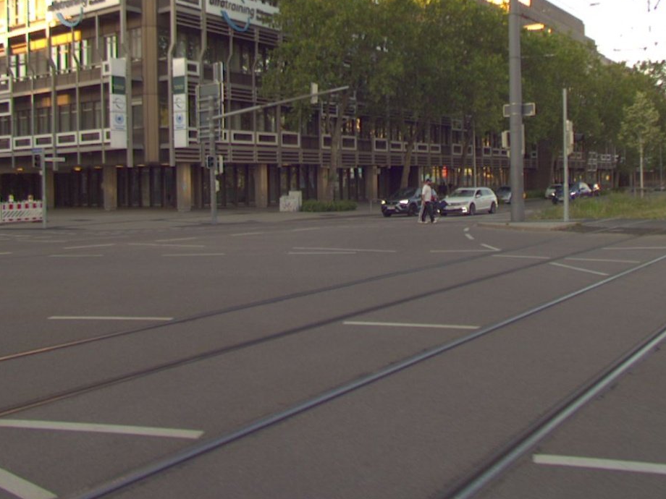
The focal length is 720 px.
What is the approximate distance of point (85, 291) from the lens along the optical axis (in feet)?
36.3

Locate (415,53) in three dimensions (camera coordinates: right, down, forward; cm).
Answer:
(553, -1270, 4734)

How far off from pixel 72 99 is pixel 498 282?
137 ft

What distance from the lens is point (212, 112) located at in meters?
34.6

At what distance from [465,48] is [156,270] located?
4917 centimetres

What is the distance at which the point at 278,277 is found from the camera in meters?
12.2

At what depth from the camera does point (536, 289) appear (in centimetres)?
1029

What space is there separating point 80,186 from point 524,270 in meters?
51.6

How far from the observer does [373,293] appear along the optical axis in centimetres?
1011

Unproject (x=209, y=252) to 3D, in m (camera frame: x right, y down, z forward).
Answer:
(-3.06, 0.05, 17.98)

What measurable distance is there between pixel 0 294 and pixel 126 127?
3283 cm

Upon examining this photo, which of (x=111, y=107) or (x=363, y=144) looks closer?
(x=111, y=107)

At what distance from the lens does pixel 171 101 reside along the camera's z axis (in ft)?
138

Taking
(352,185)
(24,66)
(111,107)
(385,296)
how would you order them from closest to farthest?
(385,296)
(111,107)
(24,66)
(352,185)

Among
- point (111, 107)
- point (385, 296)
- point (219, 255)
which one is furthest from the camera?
point (111, 107)

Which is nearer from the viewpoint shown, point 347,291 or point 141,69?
point 347,291

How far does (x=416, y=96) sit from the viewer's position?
47.6 meters

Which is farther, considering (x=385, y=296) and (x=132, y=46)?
(x=132, y=46)

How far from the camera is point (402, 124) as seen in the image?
5666 cm

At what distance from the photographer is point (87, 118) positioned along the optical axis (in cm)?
5119

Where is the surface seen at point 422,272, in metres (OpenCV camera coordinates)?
(1.55, 0.37, 12.67)

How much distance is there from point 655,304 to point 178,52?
40.3m

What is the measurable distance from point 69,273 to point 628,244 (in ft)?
42.6
